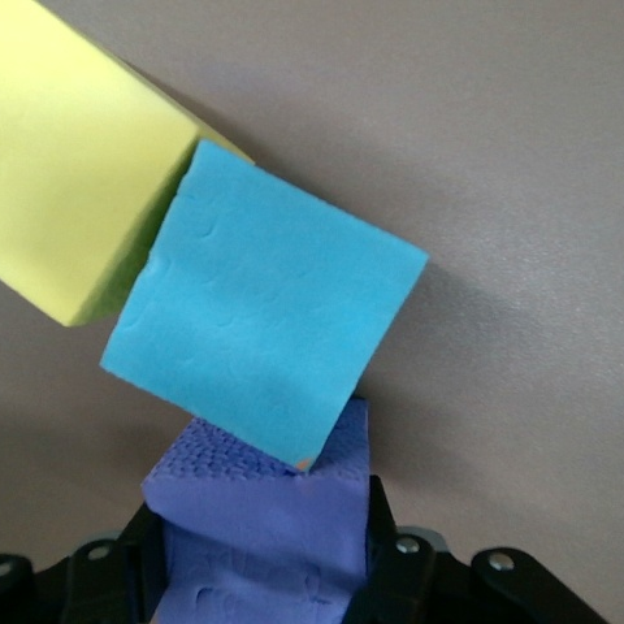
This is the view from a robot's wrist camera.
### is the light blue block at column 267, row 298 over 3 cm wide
Yes

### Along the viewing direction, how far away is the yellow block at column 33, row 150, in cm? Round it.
12 cm

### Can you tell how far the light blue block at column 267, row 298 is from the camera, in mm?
118 mm

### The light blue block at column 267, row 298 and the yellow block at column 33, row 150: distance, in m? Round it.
0.06 m

